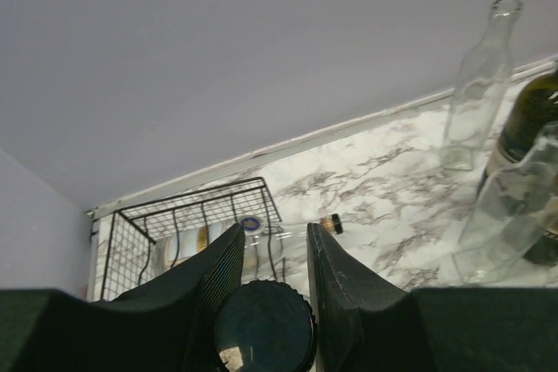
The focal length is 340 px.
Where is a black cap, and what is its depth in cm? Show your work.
Pixel: (264, 321)
Edge pixels: (215, 326), (315, 326)
Size in pixels = 315 − 215 = 100 px
Real size ≈ 2.7 cm
Depth = focal length × real size ÷ size in pixels = 340 × 2.7 ÷ 100 = 9.2 cm
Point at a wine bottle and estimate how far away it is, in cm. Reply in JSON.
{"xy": [557, 97], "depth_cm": 34.0}
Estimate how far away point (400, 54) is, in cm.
57.5
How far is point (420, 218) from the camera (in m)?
0.52
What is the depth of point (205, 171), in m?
0.66
